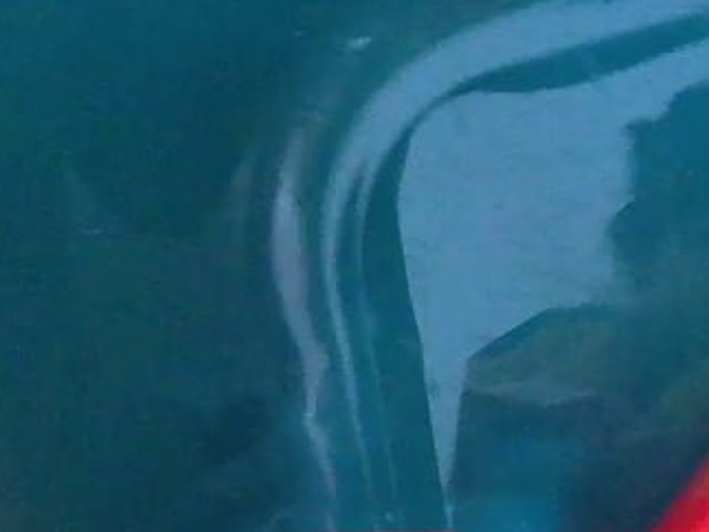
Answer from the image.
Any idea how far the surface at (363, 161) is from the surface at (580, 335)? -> Approximately 3.8 cm.
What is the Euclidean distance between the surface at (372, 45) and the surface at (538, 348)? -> Approximately 4.5 cm.
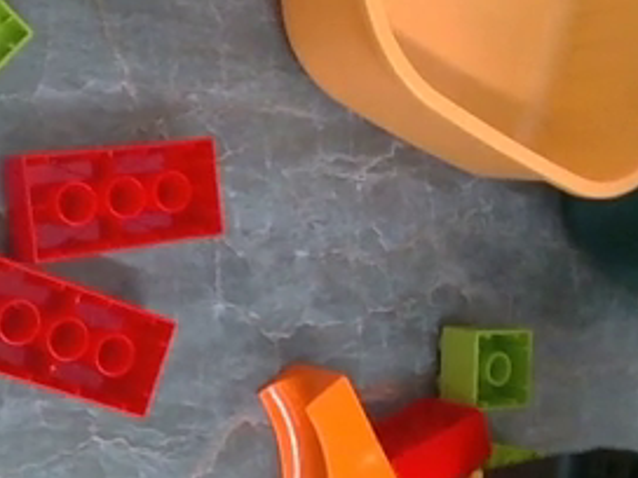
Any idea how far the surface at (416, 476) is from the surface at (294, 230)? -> Approximately 9.9 cm.
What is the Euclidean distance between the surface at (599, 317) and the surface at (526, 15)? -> Approximately 14.5 cm.
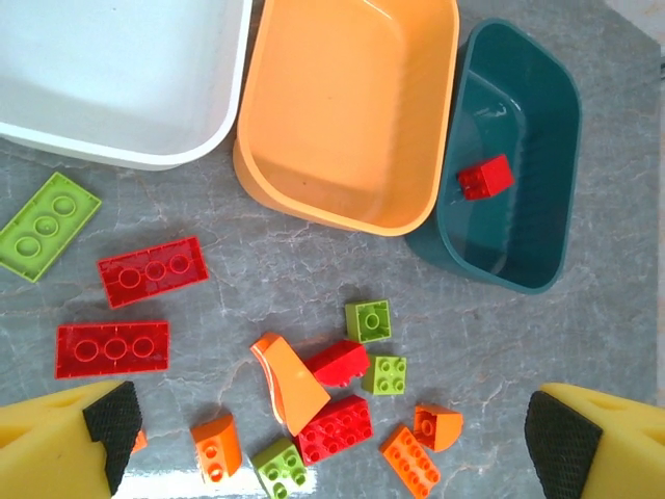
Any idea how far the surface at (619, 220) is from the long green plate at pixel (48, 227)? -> Approximately 65.3 cm.
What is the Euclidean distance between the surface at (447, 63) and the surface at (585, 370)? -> Approximately 40.7 cm.
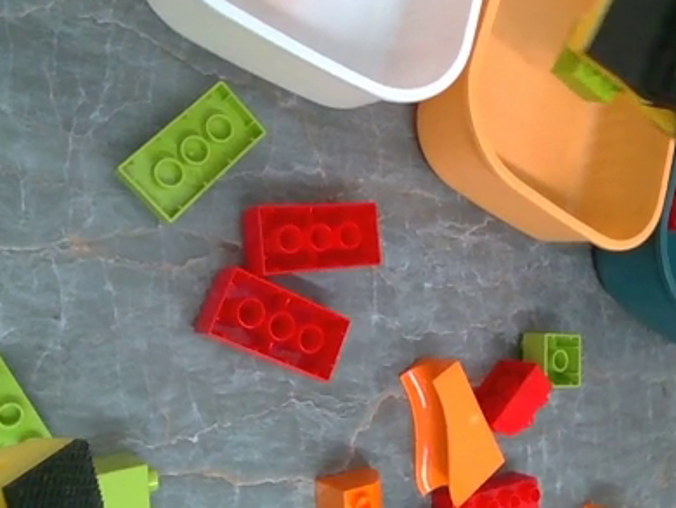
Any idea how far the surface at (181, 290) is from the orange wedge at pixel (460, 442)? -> Approximately 15.8 cm.
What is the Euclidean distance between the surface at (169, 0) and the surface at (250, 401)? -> Approximately 18.1 cm.
